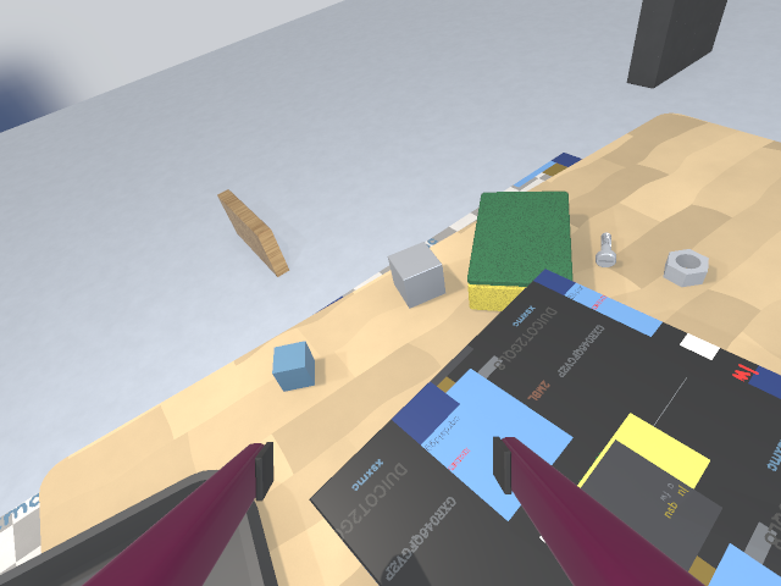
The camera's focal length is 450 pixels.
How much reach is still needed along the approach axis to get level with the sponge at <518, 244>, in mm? 202 millimeters
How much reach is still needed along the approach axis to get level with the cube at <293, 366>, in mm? 173 millimeters
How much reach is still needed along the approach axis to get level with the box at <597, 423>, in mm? 54 millimeters
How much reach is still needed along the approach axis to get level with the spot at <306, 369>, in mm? 175 millimeters
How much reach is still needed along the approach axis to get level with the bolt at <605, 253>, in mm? 206 millimeters
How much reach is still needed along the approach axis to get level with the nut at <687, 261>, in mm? 196 millimeters
